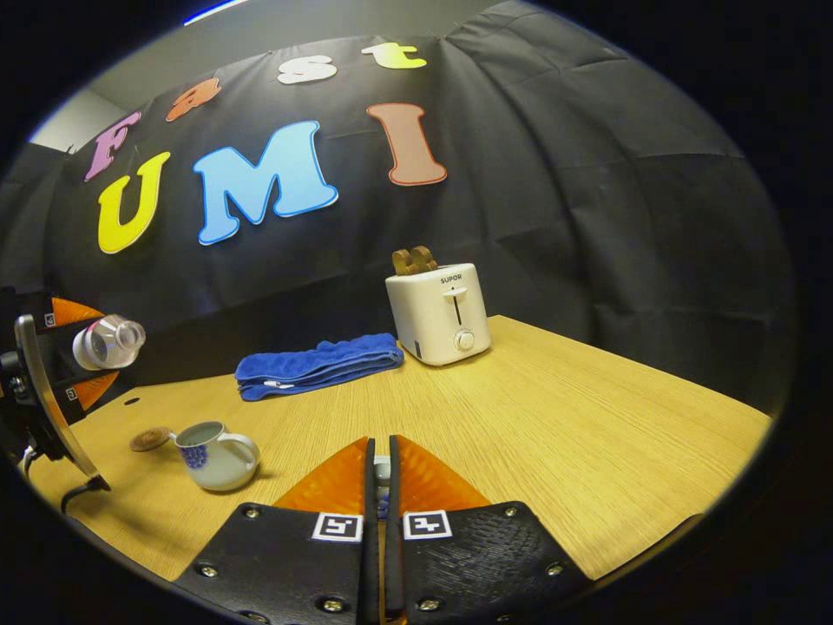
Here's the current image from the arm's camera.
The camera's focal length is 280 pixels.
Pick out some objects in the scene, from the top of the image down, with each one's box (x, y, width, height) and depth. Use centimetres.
- brown letter I: [367, 103, 80, 83], 64.0 cm
- blue letter M: [193, 121, 145, 125], 58.6 cm
- white toaster: [385, 263, 106, 102], 43.0 cm
- blue towel: [235, 333, 168, 68], 50.1 cm
- white ceramic mug: [169, 421, 91, 70], 18.6 cm

